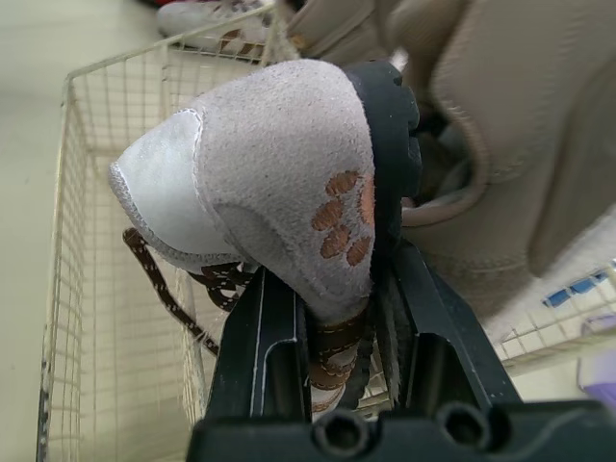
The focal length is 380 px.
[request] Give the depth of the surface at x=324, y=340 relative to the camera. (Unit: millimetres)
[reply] Around 79 mm
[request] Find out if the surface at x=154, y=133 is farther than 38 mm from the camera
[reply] Yes
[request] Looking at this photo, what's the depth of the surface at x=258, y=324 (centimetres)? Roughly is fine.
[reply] Around 6 cm
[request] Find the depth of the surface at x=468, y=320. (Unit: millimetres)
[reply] Around 64 mm
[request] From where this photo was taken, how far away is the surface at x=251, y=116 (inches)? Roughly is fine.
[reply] Around 2 in
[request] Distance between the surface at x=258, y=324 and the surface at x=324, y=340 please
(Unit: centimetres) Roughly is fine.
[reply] Around 2 cm
